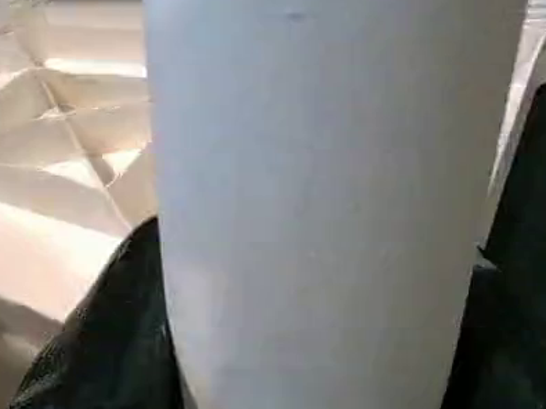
Need the farther of the tube at (x=336, y=143) and the surface at (x=89, y=163) from the camera.

surface at (x=89, y=163)

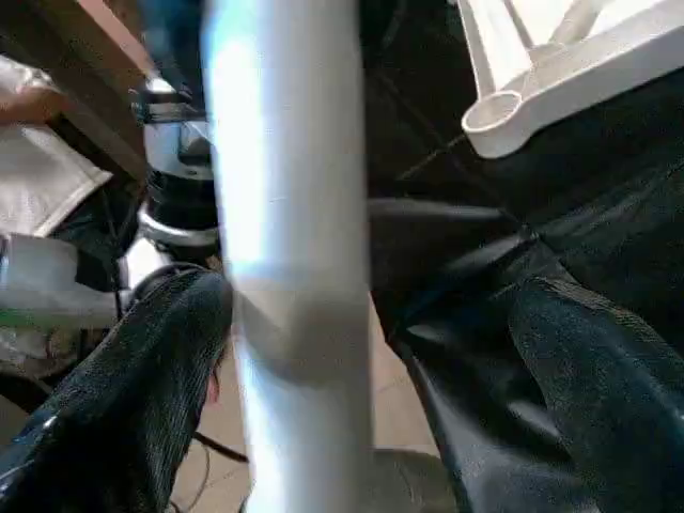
Need the farther of the leg at (x=290, y=267) and the surface at (x=164, y=423) from the camera.

leg at (x=290, y=267)

